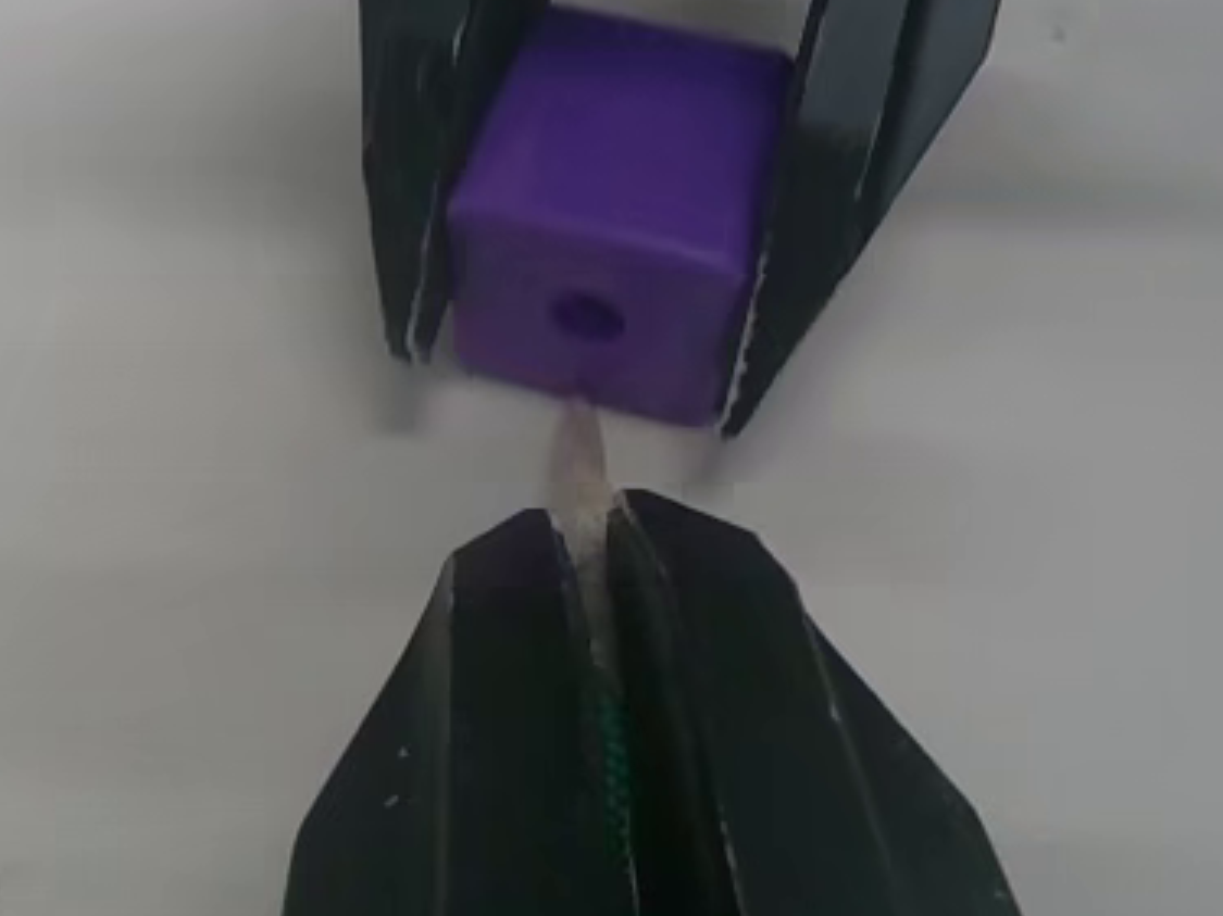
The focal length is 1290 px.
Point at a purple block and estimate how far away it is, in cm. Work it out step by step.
Location: (618, 252)
Edges: (567, 396), (652, 28)
Span in pixels = sqrt((652 - 567)^2 + (396 - 28)^2) = 378 px
Actual span ≈ 4.1 cm
Distance from the camera = focal length * actual span / span in pixels = 1290 * 4.1 / 378 = 14.0 cm
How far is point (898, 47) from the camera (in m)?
0.116
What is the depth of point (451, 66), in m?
0.124
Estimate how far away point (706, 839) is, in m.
0.063
